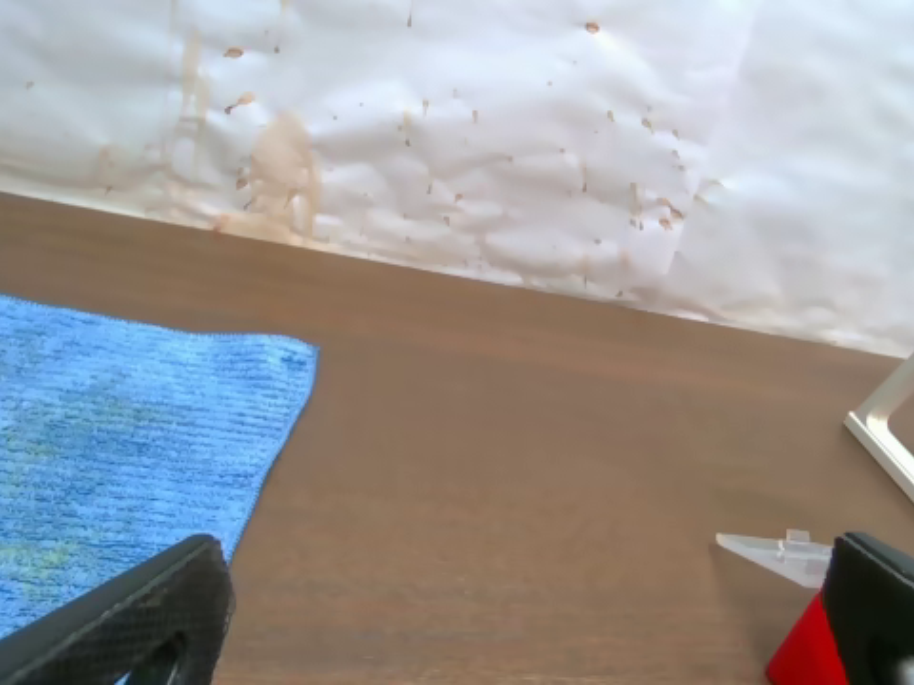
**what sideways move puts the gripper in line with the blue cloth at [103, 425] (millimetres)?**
231 millimetres to the left

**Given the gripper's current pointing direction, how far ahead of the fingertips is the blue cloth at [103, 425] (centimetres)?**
18.8 centimetres

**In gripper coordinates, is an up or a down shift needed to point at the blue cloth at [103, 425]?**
down

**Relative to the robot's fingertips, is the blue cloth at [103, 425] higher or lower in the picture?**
higher

